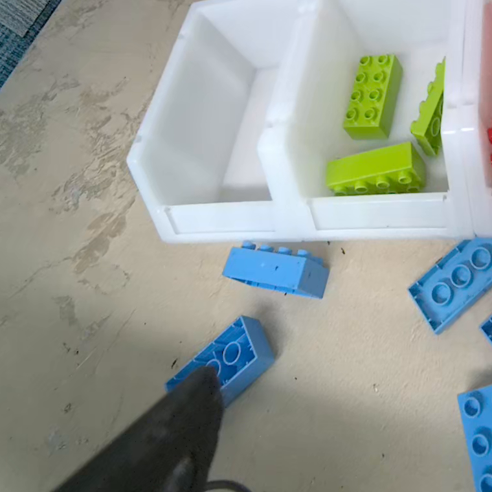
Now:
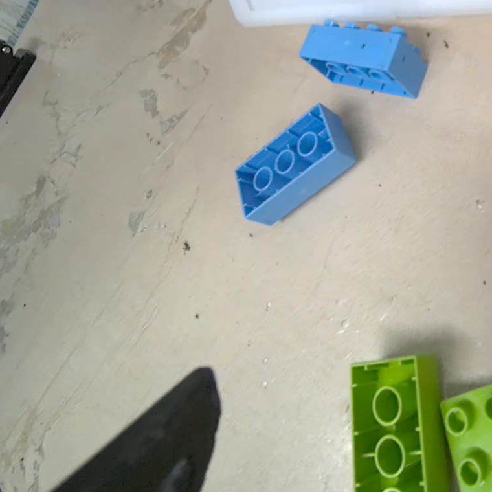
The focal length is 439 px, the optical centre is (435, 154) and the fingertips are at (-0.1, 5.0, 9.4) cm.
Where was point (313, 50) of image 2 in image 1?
[234, 270]
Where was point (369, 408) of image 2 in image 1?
out of view
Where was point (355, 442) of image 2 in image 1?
out of view
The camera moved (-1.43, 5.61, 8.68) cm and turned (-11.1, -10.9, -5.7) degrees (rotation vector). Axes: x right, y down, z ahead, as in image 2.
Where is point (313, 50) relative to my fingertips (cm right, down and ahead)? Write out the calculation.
Match in image 1: (234, 270)
Lens distortion: small, but non-square pixels can throw off triangulation
Depth by eye ≈ 24.0 cm
Right of the camera ≈ -6.7 cm
Down from the camera ≈ -5.3 cm
Offset = (right, down, depth) - fingertips = (-6.7, -5.3, 24.0) - (-0.1, 5.0, 9.4) = (-6.6, -10.3, 14.6) cm
Between the fingers? no
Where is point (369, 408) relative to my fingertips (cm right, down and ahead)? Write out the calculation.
Match in image 1: out of view, so can't triangulate
Depth by eye ≈ 18.1 cm
Right of the camera ≈ -2.7 cm
Down from the camera ≈ 9.9 cm
Offset = (right, down, depth) - fingertips = (-2.7, 9.9, 18.1) - (-0.1, 5.0, 9.4) = (-2.6, 4.9, 8.7) cm
Between the fingers? no
